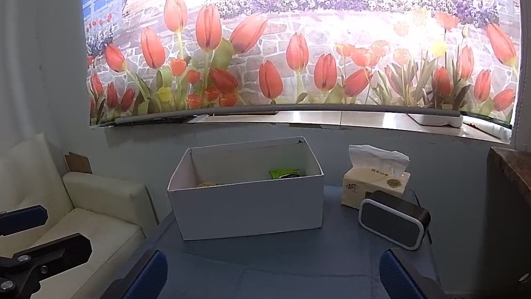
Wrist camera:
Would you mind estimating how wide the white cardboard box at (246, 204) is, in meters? 0.28 meters
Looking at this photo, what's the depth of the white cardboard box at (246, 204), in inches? 18 inches
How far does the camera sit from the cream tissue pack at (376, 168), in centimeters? 52 centimeters
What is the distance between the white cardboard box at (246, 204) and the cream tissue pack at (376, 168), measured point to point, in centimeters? 28 centimeters
